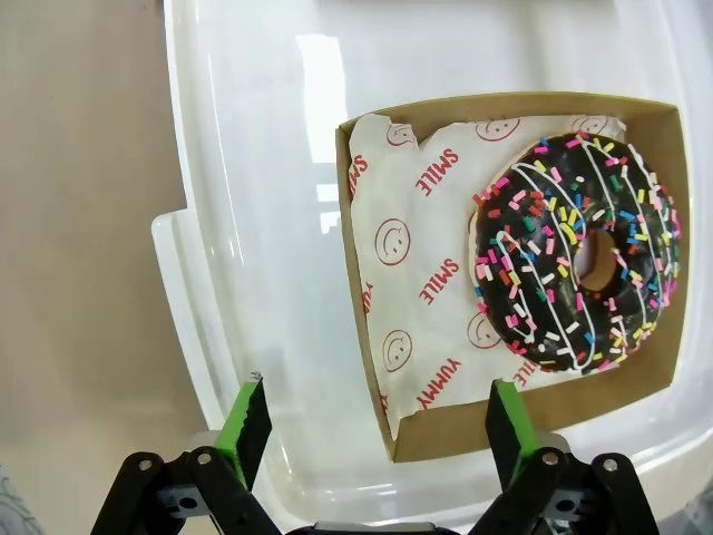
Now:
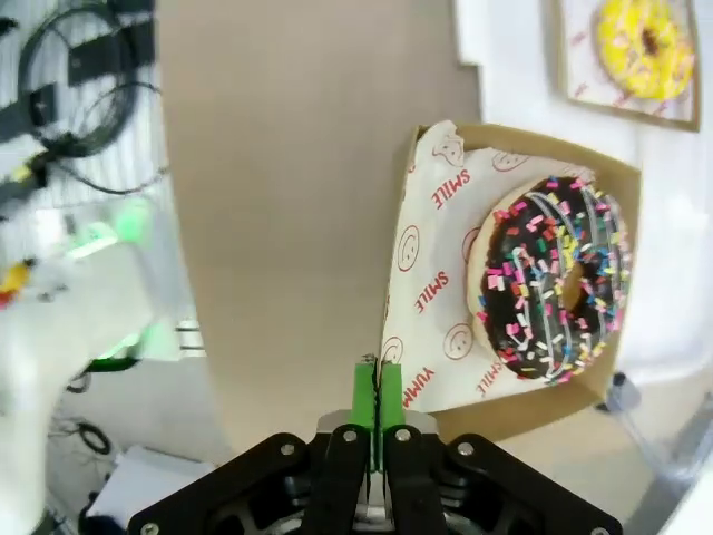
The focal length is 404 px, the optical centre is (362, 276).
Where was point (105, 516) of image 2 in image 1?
out of view
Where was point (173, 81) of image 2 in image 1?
out of view
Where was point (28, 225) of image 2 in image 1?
out of view
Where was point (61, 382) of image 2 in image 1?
out of view
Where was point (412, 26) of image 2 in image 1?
out of view
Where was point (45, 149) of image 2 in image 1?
out of view
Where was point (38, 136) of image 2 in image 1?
out of view
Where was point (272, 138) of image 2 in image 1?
out of view
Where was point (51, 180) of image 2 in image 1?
out of view
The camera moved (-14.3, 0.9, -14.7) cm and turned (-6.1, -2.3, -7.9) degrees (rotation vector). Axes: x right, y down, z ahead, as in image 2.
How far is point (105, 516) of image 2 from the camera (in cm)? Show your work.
Match in image 1: out of view, so can't triangulate
Depth by eye ≈ 130.1 cm
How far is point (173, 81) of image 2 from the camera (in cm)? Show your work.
Match in image 1: out of view, so can't triangulate
Depth by eye ≈ 28.3 cm
